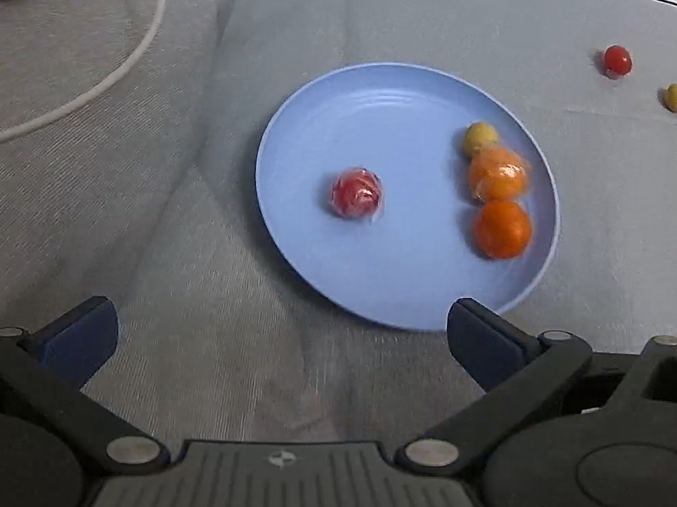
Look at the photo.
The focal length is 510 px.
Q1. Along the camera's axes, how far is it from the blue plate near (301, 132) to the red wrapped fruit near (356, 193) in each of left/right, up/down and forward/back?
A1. 0.03 m right, 0.04 m down, 0.04 m back

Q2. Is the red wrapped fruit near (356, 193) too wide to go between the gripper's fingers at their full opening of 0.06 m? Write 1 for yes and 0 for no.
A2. 0

